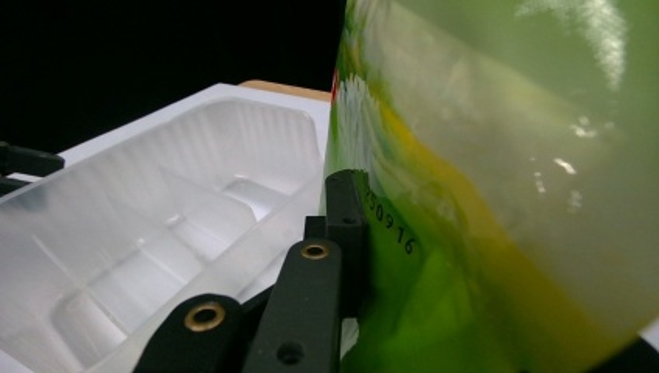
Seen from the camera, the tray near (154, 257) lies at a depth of twelve inches.
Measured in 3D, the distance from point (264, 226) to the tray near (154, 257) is five inches.
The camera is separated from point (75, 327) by ten inches.
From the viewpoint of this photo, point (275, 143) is thirteen inches away.
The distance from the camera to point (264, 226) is ten inches.
